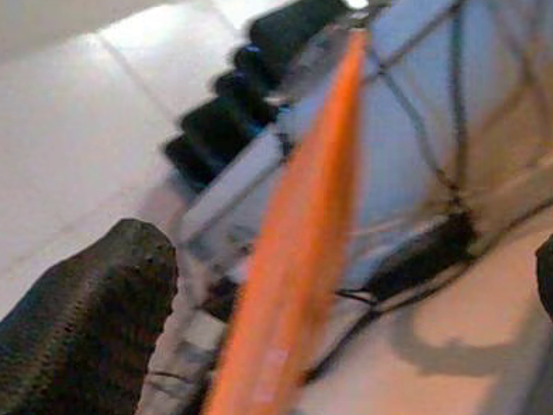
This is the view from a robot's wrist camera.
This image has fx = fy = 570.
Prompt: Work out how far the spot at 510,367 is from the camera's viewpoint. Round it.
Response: 34cm

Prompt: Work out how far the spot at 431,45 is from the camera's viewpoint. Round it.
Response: 48cm

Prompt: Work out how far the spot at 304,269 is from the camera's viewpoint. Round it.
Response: 16cm

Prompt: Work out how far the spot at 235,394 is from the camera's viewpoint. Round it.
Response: 17cm

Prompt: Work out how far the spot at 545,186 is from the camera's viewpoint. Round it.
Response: 49cm

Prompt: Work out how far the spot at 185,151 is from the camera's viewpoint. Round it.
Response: 90cm

